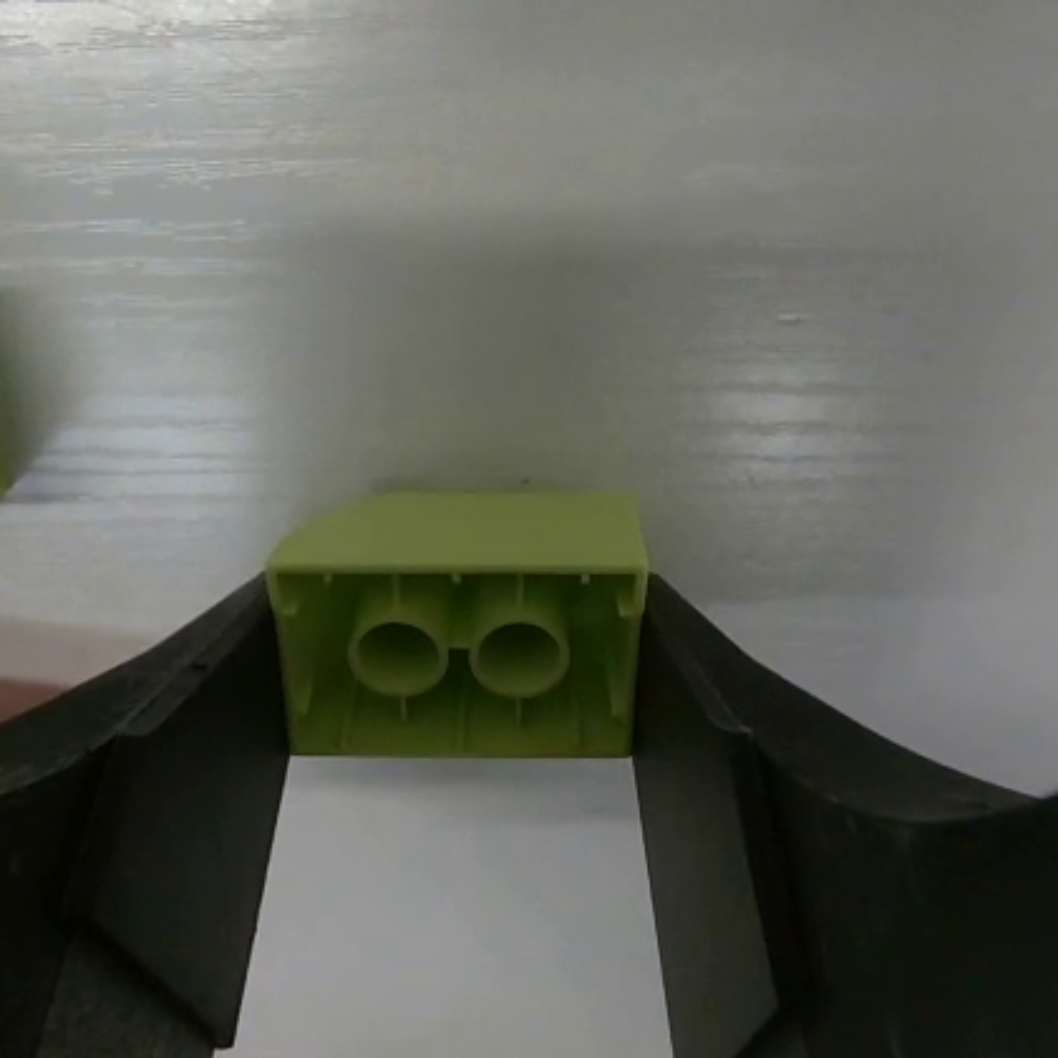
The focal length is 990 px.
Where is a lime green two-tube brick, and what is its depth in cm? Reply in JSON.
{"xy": [447, 623], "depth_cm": 12.6}
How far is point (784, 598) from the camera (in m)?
0.15
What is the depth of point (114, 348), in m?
0.13
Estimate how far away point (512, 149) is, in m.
0.12
